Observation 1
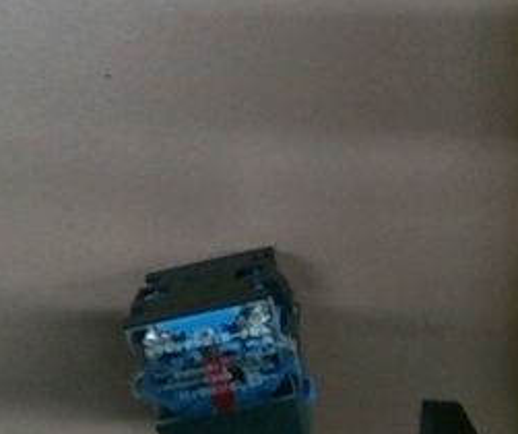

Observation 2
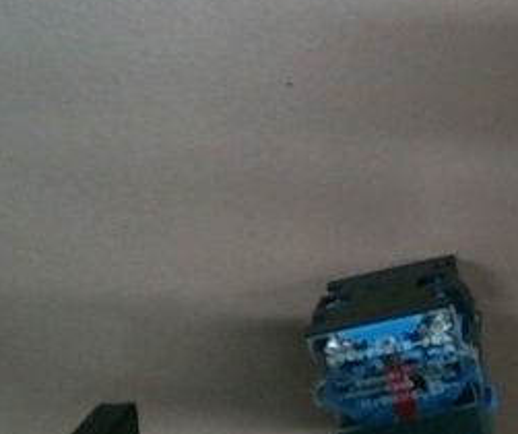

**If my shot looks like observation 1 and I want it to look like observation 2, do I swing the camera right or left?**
left

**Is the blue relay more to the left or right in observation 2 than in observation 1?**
right

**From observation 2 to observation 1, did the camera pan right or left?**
right

